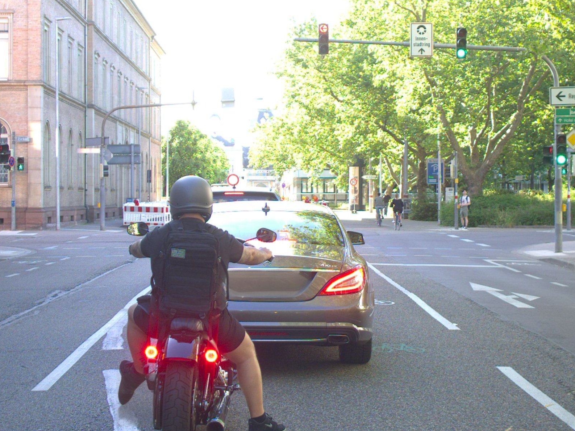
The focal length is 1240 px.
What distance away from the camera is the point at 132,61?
74896 mm

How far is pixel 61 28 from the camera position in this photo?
2083 inches

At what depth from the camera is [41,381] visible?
10.3m

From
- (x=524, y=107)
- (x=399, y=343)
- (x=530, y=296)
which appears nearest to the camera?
(x=399, y=343)

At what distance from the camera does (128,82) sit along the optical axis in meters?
73.5

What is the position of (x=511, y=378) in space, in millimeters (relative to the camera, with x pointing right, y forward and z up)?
(1884, 10457, -1361)

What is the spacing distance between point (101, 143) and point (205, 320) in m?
48.5

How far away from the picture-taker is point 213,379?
22.4 ft

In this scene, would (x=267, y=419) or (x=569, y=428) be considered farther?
(x=569, y=428)

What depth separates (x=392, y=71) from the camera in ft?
204

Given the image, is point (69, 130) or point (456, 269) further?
point (69, 130)

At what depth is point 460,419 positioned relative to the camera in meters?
8.59

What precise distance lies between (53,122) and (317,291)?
41.9 metres

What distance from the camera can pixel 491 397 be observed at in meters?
9.51

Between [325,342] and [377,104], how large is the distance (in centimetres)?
6313

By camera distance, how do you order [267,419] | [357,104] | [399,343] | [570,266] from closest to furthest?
[267,419], [399,343], [570,266], [357,104]

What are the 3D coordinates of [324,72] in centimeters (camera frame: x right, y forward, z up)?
(228, 7771, 886)

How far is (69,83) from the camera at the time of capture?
50749mm

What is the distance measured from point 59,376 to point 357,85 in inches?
2738

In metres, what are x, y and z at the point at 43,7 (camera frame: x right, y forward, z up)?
(-9.90, 50.31, 8.39)

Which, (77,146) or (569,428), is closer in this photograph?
(569,428)

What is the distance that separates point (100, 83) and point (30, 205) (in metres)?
13.8

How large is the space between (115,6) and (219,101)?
17.3m
